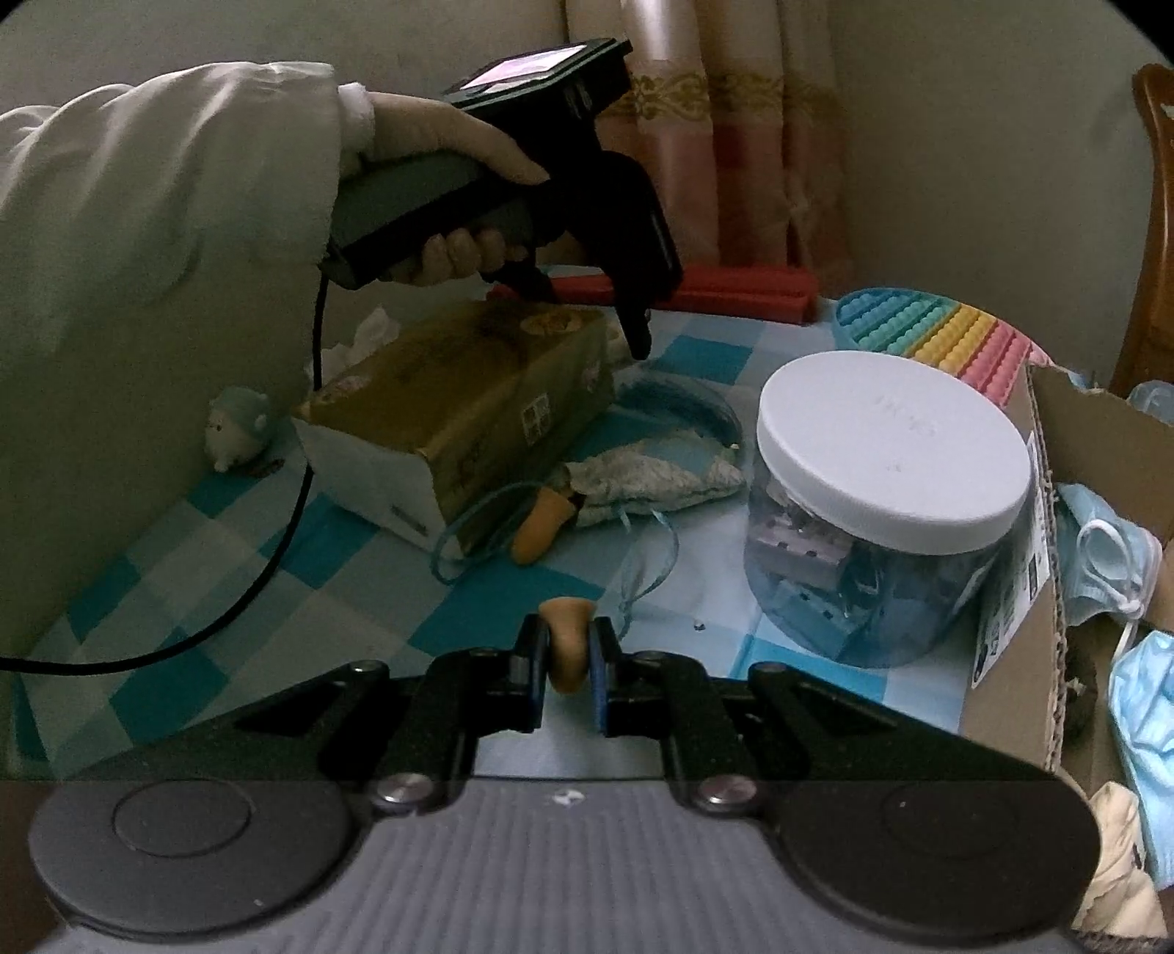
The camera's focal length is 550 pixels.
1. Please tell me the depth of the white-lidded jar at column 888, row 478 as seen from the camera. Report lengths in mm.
Around 134 millimetres.
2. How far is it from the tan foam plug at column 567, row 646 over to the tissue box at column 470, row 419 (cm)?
Roughly 11 centimetres in a straight line.
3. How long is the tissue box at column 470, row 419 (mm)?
That's around 159 millimetres.
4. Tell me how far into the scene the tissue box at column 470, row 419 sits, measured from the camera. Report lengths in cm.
Roughly 20 centimetres from the viewpoint.
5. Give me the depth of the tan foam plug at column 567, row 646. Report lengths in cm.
Somewhere near 12 centimetres.
